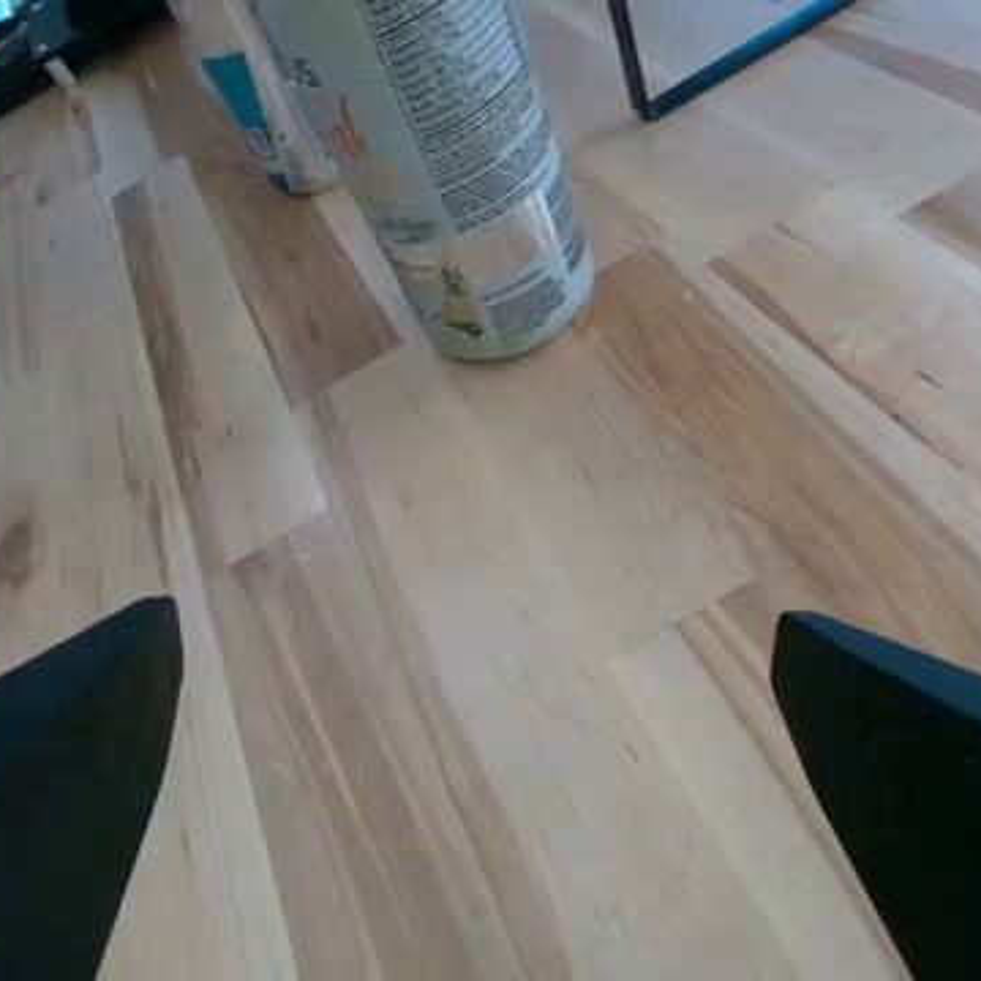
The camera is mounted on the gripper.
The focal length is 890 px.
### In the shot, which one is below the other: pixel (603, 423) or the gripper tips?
The gripper tips appear below pixel (603, 423) in the shot.

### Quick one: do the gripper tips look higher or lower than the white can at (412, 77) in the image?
The gripper tips are lower in the image.

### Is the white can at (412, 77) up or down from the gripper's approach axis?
It's up in the gripper's frame.

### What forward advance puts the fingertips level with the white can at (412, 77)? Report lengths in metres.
Roughly 0.125 m ahead of the tips.

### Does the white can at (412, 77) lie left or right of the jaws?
Left for the white can at (412, 77).

